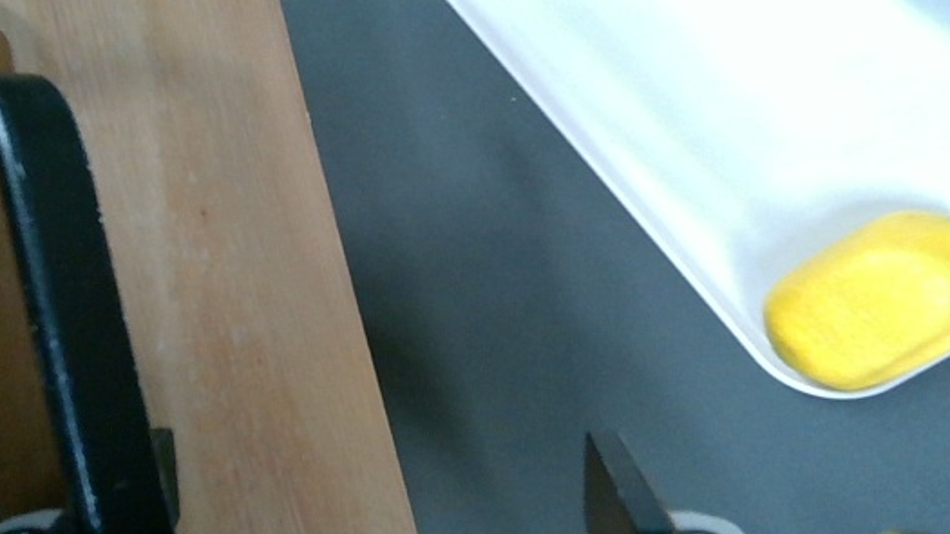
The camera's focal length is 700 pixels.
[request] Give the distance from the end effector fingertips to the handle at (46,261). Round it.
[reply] 0.08 metres
